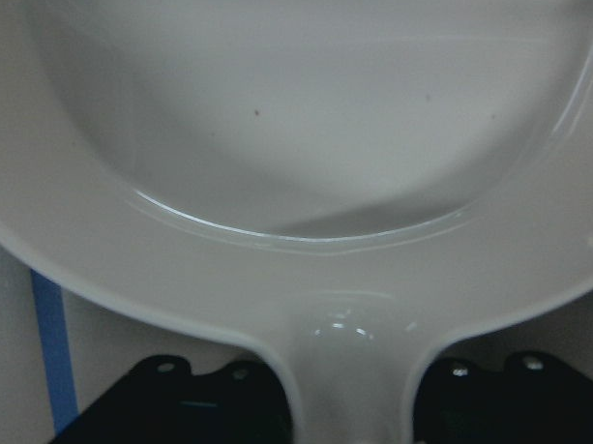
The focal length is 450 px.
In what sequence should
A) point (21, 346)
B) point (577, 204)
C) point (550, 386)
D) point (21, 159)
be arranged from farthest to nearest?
point (21, 346) > point (577, 204) > point (21, 159) > point (550, 386)

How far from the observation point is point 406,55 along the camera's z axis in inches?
6.21

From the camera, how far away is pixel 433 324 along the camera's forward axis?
122mm

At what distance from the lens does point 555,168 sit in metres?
0.157

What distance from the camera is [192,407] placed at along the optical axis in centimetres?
8.8

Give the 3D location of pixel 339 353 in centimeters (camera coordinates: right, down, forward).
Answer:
(1.1, 3.4, 11.7)

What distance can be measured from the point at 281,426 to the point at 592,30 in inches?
6.60

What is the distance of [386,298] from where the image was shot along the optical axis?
0.427 ft

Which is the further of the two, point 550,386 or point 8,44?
point 8,44

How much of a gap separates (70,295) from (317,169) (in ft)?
0.329

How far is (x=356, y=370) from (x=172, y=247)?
6.5 cm

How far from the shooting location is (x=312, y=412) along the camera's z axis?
0.106m

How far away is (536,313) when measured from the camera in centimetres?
12.4

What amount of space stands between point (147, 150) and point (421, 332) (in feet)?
0.352

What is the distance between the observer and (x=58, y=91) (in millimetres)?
150

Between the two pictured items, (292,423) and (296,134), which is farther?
(296,134)

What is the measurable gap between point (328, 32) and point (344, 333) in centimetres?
10.1

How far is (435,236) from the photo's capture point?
164 millimetres

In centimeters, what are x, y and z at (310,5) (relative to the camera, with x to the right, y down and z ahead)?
(0.5, -7.3, 15.3)

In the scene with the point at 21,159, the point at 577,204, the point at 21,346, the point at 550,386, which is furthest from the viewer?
the point at 21,346

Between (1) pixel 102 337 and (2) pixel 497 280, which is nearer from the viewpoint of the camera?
(2) pixel 497 280

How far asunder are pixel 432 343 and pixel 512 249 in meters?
0.045

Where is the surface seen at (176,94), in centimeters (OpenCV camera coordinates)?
(-4.1, -4.4, 15.5)
